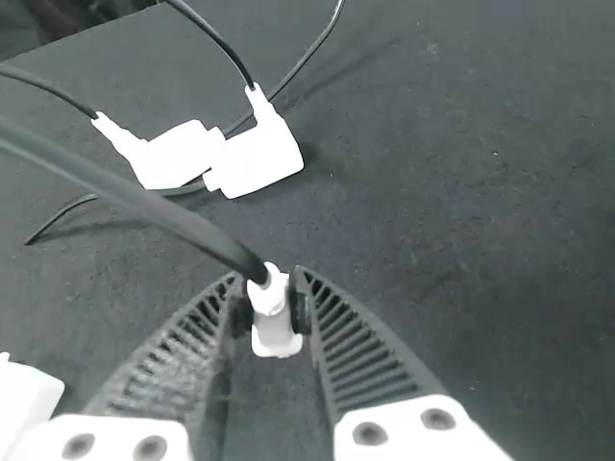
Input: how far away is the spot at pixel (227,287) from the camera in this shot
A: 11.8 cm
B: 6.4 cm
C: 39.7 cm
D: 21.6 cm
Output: A
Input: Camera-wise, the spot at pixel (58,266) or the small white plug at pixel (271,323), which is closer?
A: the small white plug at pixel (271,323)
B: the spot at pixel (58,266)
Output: A
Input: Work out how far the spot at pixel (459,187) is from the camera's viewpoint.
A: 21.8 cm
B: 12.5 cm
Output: A
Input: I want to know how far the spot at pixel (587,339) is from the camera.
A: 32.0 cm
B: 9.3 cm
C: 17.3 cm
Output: C
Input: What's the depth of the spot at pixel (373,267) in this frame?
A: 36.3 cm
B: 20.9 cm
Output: B
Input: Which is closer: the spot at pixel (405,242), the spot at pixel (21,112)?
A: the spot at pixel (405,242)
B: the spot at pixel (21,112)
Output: A
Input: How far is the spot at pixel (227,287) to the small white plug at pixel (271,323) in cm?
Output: 1.7 cm
